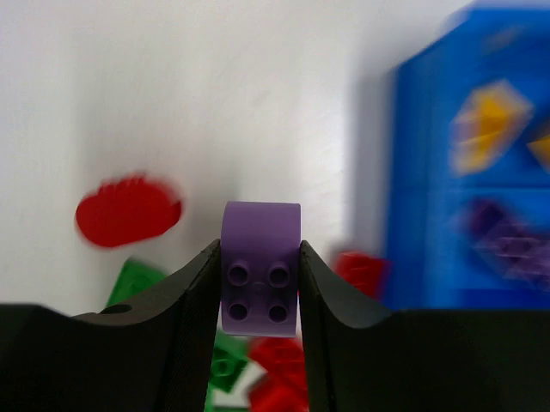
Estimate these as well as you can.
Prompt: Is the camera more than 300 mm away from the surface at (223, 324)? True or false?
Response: False.

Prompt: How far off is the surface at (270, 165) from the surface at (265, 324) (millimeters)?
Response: Close to 145 mm.

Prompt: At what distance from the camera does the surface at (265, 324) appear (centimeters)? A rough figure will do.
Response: About 14 cm from the camera.

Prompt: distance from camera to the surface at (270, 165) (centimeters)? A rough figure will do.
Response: Roughly 26 cm.

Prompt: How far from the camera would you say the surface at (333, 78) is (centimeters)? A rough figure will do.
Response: I'd estimate 25 cm.

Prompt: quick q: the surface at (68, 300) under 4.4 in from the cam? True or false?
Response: False.

